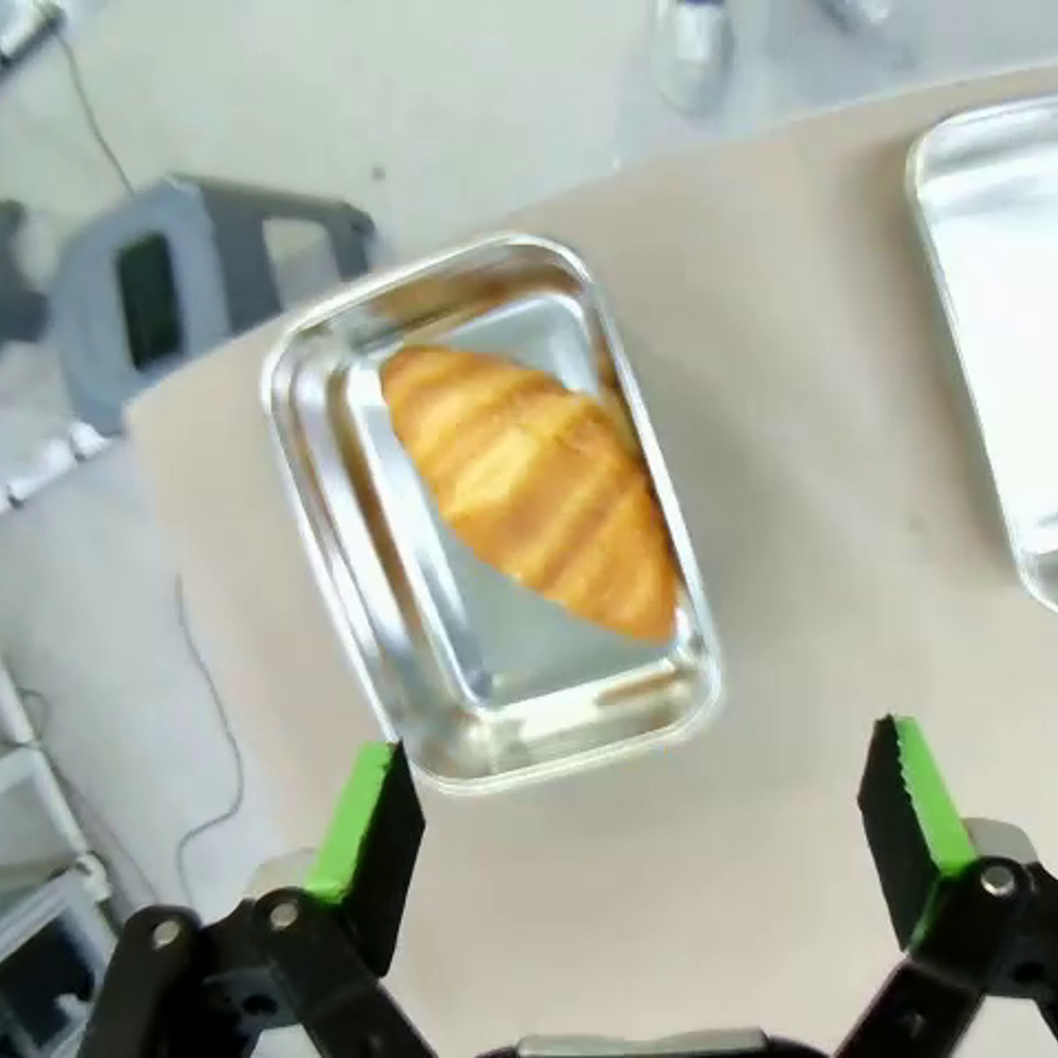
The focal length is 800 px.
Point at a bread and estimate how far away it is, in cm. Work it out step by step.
Pixel: (527, 468)
Opposite edges: (491, 563), (588, 398)
Apparent size = √((588 − 491)² + (563 − 398)²) = 191 px
True size ≈ 6.9 cm
Distance = focal length × true size ÷ apparent size = 800 × 6.9 ÷ 191 = 28.9 cm
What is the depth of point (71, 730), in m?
1.43
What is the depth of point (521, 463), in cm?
27.6
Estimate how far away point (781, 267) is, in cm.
29.3
